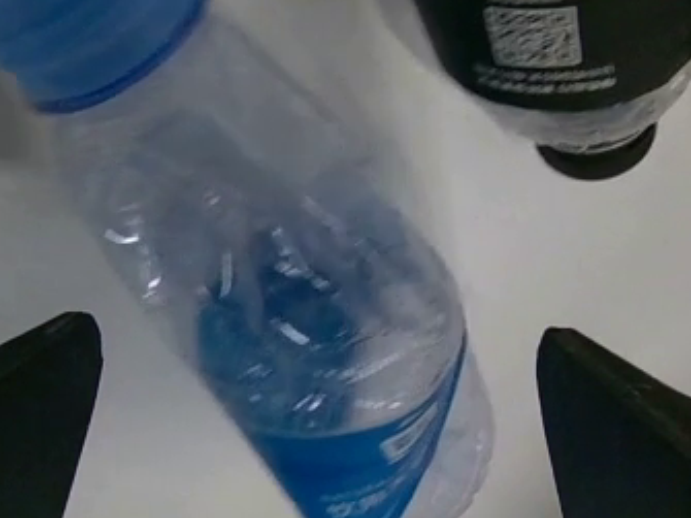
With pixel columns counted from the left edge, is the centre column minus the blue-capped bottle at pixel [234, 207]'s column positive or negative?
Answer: Positive
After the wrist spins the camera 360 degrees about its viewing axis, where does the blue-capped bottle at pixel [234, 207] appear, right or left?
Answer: Left
